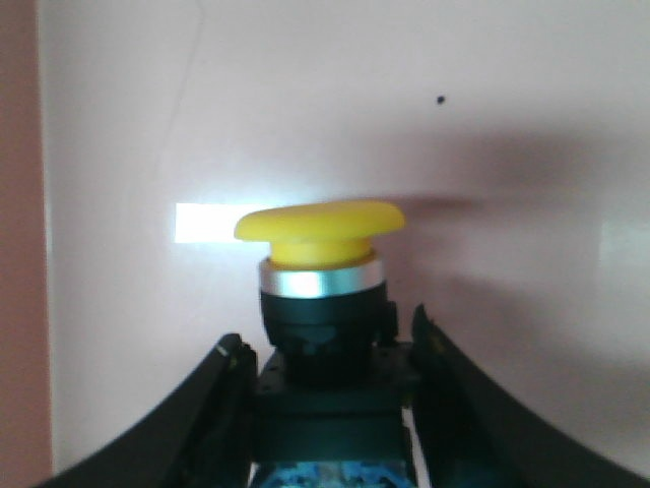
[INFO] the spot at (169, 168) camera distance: 168 millimetres
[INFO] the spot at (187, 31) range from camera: 163 millimetres
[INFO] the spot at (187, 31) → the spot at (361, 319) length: 117 millimetres
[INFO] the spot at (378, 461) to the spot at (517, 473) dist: 33 millimetres
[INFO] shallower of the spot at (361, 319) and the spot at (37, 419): The spot at (361, 319)
